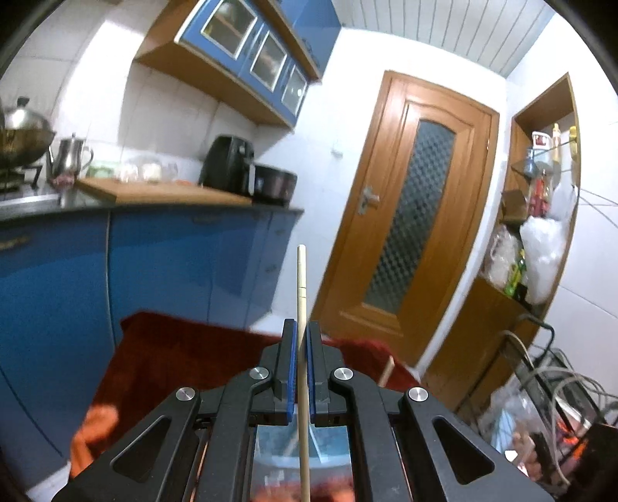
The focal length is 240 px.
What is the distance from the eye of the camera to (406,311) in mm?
1443

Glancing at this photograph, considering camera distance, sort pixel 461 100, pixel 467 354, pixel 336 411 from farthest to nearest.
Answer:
pixel 461 100
pixel 467 354
pixel 336 411

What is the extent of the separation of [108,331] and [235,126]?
136.4 cm

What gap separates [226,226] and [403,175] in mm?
1067

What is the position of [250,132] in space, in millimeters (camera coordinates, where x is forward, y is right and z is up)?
(1473, -374, 934)

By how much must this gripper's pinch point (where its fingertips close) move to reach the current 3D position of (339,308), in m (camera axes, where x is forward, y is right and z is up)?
(1.437, 0.239, -0.258)

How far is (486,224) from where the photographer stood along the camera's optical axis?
1.173 meters

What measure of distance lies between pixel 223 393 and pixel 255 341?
38.9cm

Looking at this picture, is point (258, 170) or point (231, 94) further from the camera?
point (258, 170)

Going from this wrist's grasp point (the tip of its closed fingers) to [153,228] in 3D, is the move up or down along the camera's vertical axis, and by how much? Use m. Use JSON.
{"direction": "up", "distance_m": 0.129}

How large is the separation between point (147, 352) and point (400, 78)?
72.87 inches

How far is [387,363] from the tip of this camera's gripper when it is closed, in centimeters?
42.6

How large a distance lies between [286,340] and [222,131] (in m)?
1.480

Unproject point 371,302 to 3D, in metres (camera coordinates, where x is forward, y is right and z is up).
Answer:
(1.511, 0.442, -0.251)

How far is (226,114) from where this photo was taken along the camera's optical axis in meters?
1.175

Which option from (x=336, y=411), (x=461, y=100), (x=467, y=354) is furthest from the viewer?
(x=461, y=100)

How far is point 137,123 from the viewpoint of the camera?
0.699 meters

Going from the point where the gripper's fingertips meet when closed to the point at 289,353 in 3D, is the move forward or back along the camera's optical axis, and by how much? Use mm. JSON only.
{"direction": "back", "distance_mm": 39}

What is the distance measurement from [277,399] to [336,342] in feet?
1.551

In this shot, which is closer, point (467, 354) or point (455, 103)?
point (467, 354)

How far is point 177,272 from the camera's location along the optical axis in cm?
68.8

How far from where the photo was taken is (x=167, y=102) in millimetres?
783

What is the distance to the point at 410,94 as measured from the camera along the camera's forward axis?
1.149 meters

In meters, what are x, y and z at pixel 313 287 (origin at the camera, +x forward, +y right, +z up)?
(1.613, 0.064, -0.153)

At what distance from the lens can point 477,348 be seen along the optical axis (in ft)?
2.862

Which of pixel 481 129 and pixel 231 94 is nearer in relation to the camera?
pixel 231 94

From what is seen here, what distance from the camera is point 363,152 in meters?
1.335
